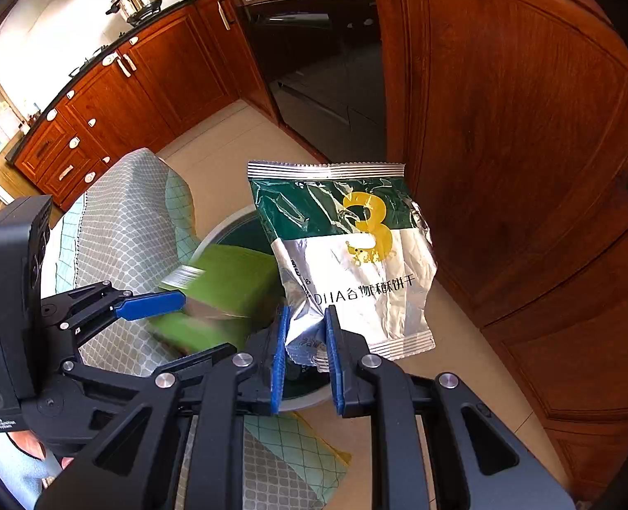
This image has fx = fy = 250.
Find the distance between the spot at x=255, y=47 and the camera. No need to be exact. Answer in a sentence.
It's 581 mm away.
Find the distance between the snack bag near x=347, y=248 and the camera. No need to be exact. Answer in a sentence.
It's 135 mm away.
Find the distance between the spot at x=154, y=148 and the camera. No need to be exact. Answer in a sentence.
It's 1092 mm away.
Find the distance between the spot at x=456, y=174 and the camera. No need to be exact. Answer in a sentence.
It's 314 mm away.
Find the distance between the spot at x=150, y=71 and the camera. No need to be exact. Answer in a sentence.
It's 770 mm away.
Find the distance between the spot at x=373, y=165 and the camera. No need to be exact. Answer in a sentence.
It's 158 mm away.
